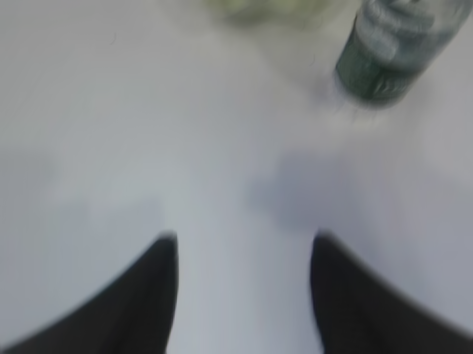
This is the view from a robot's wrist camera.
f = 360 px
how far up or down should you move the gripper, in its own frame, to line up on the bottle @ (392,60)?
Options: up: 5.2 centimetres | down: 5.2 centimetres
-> up: 5.2 centimetres
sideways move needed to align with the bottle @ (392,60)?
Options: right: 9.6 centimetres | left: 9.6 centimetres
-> right: 9.6 centimetres
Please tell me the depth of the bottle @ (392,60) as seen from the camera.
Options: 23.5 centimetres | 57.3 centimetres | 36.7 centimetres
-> 23.5 centimetres
